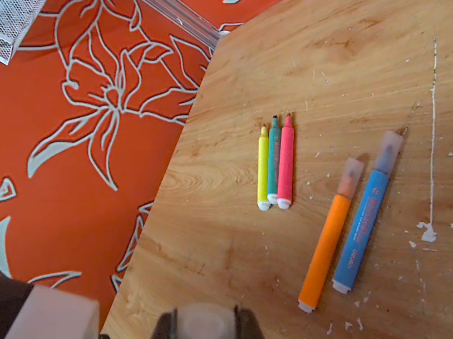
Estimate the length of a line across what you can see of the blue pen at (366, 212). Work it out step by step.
Real size ≈ 13.4 cm
Endpoints: (339, 291), (394, 132)
Size in pixels = √((394 - 339)² + (291 - 132)²) = 168 px
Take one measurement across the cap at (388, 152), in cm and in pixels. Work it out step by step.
Real size ≈ 3.6 cm
Endpoints: (382, 172), (395, 132)
Size in pixels = √((395 - 382)² + (172 - 132)²) = 42 px
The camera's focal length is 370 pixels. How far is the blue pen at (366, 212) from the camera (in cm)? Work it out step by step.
Depth = focal length · real size / size in pixels = 370 · 13.4 / 168 = 29.5 cm
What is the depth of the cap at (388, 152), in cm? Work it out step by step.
Depth = focal length · real size / size in pixels = 370 · 3.6 / 42 = 31.7 cm
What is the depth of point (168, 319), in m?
0.09
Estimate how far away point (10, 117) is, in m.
0.70
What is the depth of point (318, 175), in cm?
39.8
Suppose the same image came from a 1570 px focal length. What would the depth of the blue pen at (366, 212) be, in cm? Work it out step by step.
Depth = focal length · real size / size in pixels = 1570 · 13.4 / 168 = 125.2 cm
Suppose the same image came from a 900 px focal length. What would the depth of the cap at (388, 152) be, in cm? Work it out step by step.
Depth = focal length · real size / size in pixels = 900 · 3.6 / 42 = 77.1 cm
